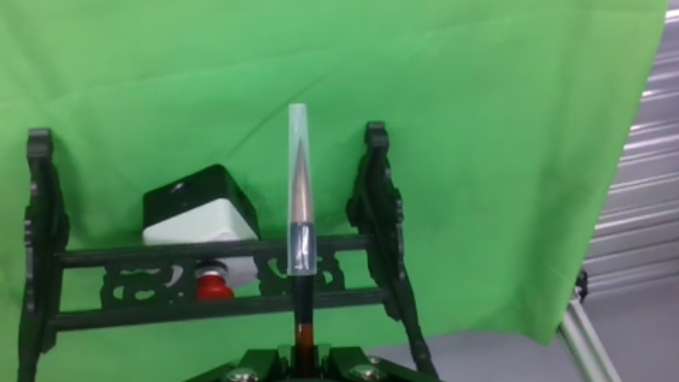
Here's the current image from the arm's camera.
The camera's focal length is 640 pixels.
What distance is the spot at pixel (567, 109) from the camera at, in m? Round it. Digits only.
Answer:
0.53
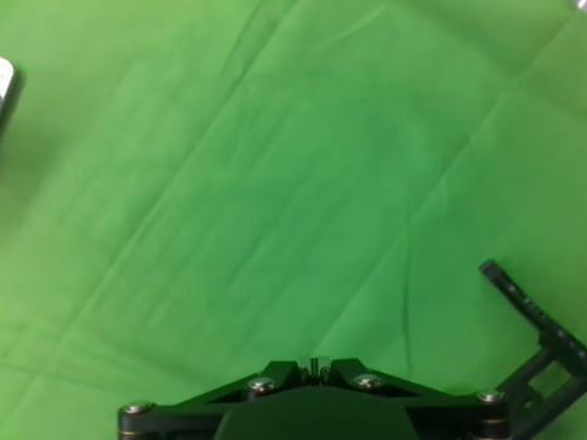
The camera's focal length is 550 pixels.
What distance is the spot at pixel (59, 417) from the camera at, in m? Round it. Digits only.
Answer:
0.49
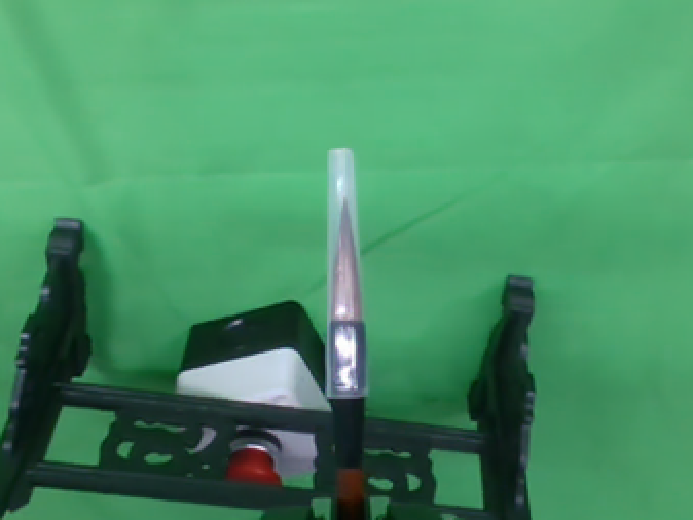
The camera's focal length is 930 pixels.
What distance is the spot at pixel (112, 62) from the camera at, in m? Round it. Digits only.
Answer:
0.43
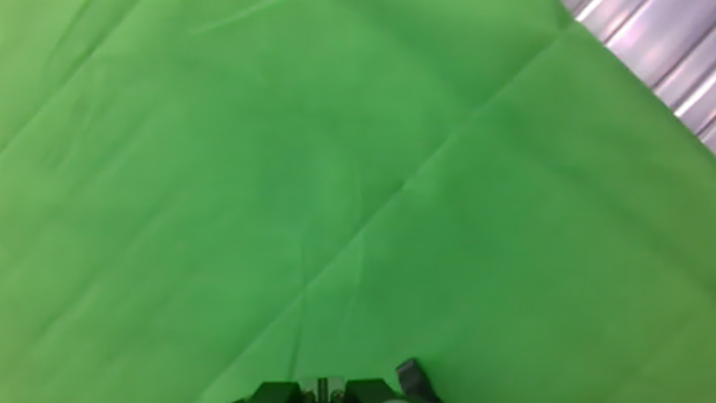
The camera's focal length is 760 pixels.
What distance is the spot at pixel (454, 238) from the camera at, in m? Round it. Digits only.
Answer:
0.45
